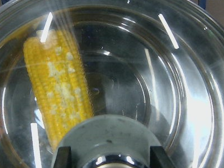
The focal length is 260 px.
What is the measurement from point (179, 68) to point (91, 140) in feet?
0.392

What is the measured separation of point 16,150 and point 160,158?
0.497 ft

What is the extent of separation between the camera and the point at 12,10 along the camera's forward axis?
0.178 m

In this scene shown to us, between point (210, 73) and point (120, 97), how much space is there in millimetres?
94

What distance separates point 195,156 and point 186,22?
0.388 feet

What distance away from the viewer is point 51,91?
0.761ft

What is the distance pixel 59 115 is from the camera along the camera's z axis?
0.780 ft

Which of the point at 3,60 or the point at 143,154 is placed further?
the point at 3,60

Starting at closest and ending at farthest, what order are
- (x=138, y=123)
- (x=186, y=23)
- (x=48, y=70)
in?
(x=138, y=123), (x=186, y=23), (x=48, y=70)

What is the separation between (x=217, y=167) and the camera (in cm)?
22.3

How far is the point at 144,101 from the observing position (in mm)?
271

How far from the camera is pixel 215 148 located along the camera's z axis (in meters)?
0.224

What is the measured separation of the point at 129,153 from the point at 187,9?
4.67 inches

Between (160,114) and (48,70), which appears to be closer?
(48,70)

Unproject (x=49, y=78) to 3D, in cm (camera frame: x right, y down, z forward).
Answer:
(-5.6, -0.5, 22.9)

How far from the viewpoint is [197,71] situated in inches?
8.72

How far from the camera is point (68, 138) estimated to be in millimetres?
152

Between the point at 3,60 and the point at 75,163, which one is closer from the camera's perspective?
the point at 75,163

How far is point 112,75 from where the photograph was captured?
0.862ft

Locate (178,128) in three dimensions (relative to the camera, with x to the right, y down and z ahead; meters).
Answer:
(0.063, 0.043, 0.256)

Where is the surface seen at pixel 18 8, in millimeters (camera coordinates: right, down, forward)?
(-68, -55, 179)

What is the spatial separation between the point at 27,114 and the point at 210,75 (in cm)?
16.4

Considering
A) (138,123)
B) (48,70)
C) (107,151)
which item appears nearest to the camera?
(107,151)
